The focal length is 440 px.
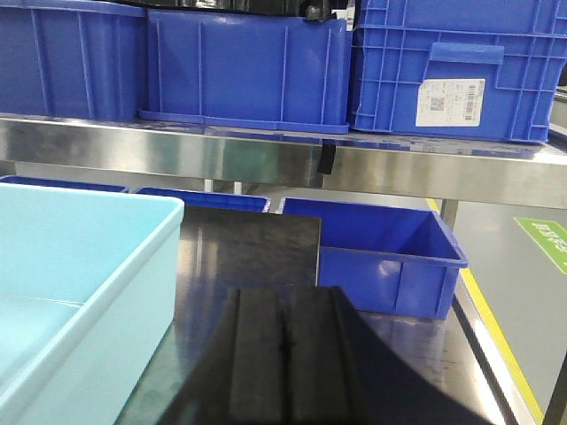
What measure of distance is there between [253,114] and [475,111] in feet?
1.188

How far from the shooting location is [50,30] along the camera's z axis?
601 mm

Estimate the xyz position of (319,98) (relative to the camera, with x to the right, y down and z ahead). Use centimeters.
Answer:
(6.1, -16.1, 71.7)

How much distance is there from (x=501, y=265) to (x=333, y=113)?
1978mm

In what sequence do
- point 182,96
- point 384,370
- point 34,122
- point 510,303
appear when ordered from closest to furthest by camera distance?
point 384,370, point 34,122, point 182,96, point 510,303

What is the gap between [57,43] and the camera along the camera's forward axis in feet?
1.990

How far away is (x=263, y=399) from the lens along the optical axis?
0.074m

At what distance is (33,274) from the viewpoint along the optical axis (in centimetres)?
36.9

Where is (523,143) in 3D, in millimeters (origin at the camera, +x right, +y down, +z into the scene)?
(395, -87, 721)

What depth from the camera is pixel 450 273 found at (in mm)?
1058

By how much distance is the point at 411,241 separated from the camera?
1.313 metres

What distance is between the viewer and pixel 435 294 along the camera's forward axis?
1085 millimetres

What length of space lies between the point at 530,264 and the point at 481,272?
331 mm

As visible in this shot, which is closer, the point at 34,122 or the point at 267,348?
the point at 267,348

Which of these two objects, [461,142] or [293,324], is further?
[461,142]

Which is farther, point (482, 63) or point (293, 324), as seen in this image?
point (482, 63)

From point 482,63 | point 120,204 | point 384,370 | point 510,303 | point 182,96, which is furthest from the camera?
point 510,303

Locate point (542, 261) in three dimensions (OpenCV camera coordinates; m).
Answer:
(1.411, 0.352, 2.384)

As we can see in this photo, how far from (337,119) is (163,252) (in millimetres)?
489

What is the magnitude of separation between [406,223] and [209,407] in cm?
128.5

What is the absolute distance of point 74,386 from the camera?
20.4cm

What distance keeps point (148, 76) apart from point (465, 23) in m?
0.509

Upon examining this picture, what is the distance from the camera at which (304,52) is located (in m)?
0.699
